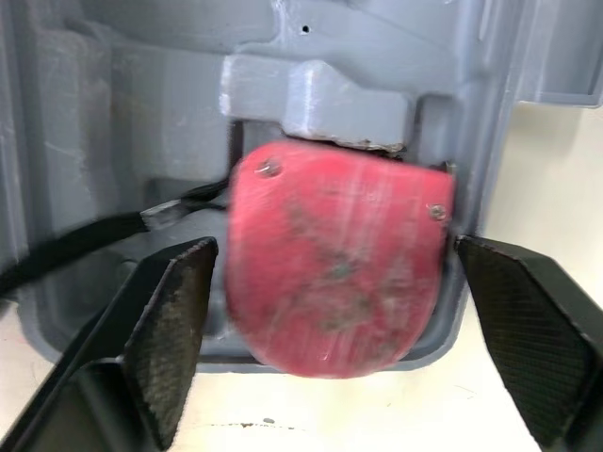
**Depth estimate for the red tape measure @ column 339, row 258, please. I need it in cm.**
9.0cm

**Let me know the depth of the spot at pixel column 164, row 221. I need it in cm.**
9.7cm

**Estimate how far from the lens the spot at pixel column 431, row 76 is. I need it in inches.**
3.8in

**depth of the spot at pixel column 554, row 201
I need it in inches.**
4.7in

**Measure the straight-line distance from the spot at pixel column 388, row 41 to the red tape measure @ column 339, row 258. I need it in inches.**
2.2in

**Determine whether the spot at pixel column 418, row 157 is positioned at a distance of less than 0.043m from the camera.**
No

